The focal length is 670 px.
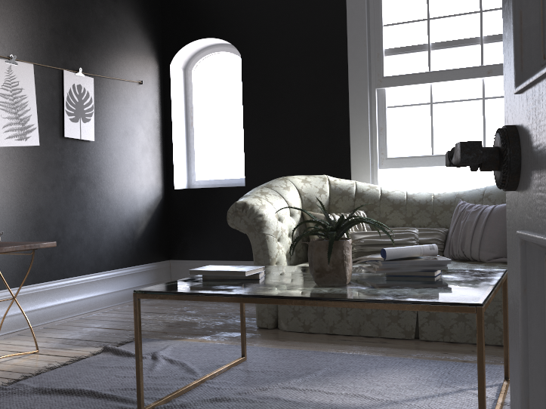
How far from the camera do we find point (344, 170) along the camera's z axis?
249 inches

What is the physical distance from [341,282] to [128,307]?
3537 mm

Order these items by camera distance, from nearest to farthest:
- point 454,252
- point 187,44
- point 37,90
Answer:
point 454,252 → point 37,90 → point 187,44

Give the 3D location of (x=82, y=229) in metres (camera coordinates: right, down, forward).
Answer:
(-1.67, 0.22, 5.78)

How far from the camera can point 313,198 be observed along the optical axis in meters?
5.47

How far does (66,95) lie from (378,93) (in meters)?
2.75

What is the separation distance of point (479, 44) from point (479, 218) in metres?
1.71

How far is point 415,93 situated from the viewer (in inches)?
237

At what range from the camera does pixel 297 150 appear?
6.50 m

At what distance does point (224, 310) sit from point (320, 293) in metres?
3.16

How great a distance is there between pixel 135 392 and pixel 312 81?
3.93 m

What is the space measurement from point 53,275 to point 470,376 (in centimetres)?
343

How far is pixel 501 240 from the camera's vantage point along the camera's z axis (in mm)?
4757

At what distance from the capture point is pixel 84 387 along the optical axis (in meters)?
3.38

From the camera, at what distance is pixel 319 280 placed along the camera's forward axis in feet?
9.59

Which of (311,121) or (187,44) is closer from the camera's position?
(311,121)

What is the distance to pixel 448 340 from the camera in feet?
14.1

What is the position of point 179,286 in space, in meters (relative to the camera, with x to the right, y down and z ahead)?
(-0.42, 0.37, 3.00)

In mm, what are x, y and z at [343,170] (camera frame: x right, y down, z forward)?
(660, -313, 6325)

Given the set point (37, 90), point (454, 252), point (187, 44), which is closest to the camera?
point (454, 252)

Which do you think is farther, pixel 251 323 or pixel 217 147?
pixel 217 147

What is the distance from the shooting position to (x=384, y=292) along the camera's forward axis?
266 centimetres

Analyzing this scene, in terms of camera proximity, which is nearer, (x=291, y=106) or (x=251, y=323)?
(x=251, y=323)
